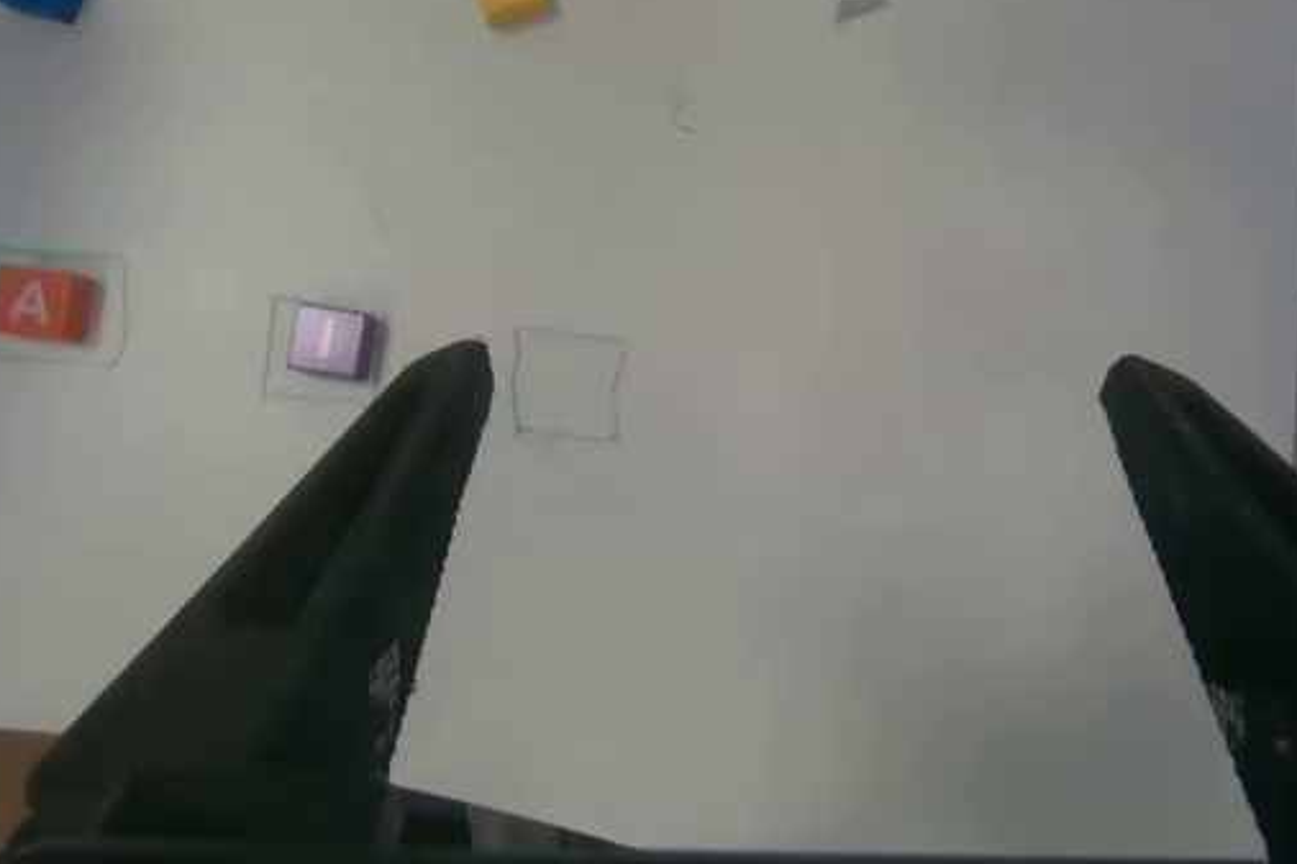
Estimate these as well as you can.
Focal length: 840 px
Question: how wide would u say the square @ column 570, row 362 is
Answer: 0.047 meters

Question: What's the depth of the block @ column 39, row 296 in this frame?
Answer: 0.352 meters

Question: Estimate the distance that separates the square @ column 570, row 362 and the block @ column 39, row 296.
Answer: 0.225 meters

